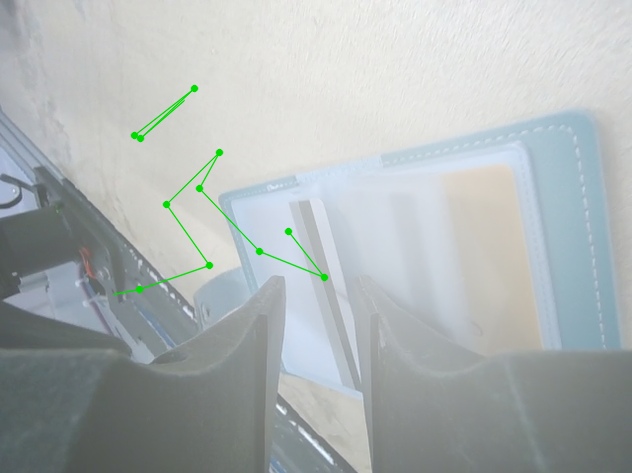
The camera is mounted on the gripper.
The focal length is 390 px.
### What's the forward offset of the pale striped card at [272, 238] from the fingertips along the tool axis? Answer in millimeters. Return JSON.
{"estimate_mm": 28}

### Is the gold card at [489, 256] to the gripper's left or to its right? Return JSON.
{"estimate": "right"}

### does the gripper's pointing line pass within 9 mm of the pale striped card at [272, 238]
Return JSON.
{"estimate": false}

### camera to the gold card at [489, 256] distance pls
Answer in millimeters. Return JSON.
{"estimate_mm": 111}

